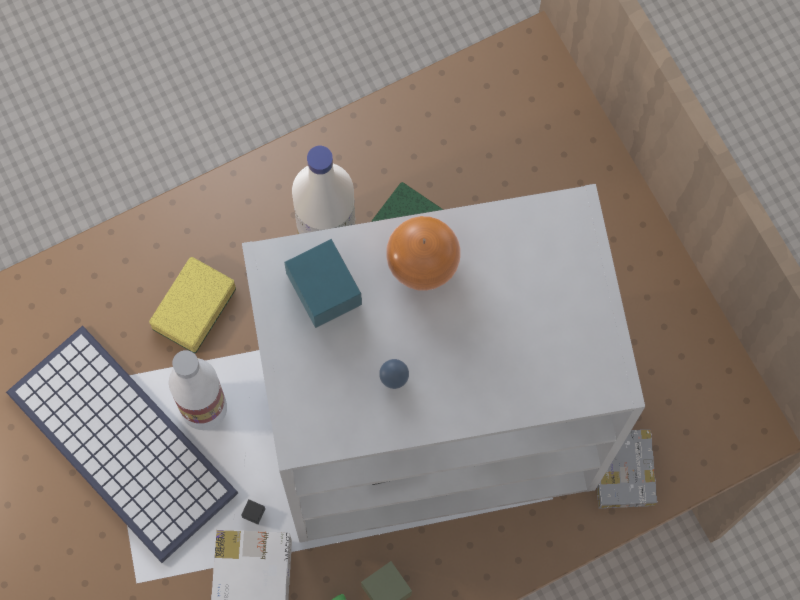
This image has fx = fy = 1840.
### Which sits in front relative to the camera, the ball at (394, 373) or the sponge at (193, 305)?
The ball is the nearer one.

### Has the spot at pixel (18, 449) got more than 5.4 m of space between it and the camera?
no

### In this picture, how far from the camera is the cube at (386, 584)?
Roughly 2.27 m from the viewpoint.

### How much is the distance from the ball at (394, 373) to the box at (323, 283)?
Approximately 0.12 m.

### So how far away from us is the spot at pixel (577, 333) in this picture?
Close to 1.92 m.

